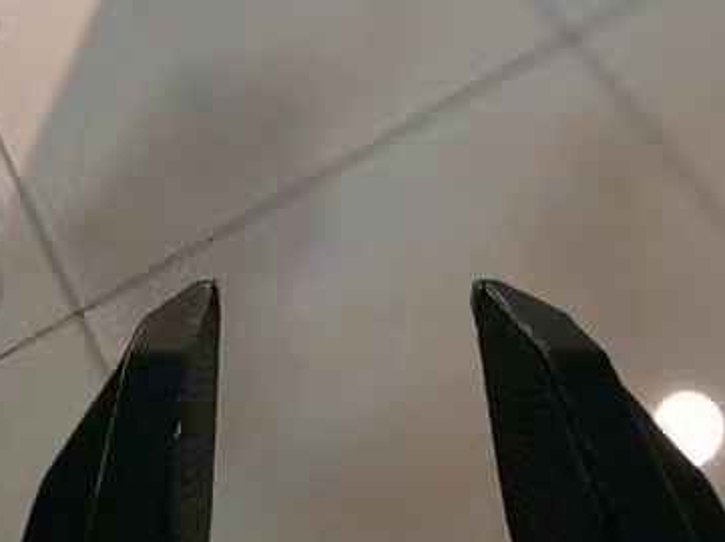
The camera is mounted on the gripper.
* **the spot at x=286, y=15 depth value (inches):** 32.6
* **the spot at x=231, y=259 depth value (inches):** 30.3
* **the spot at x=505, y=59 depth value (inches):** 32.3
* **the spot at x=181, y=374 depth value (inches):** 3.3
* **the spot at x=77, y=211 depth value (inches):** 30.7
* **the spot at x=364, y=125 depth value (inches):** 31.6
